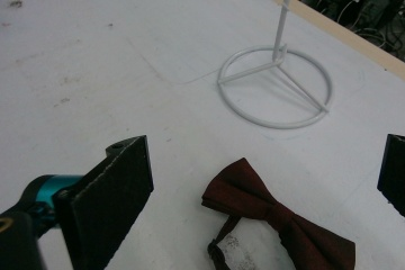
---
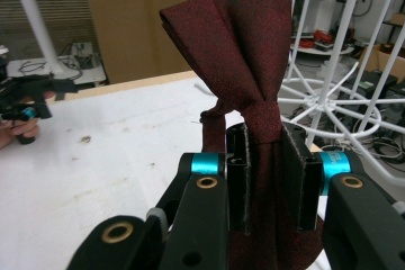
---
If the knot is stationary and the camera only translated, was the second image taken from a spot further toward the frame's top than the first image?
no
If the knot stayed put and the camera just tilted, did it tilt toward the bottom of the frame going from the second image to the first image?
no
